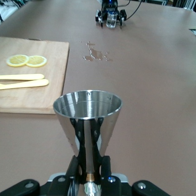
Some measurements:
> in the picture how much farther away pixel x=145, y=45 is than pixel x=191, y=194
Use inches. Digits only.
18.1
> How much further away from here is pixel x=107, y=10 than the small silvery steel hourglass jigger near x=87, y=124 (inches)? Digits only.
27.6
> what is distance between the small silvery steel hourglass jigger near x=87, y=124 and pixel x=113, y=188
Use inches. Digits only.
1.6
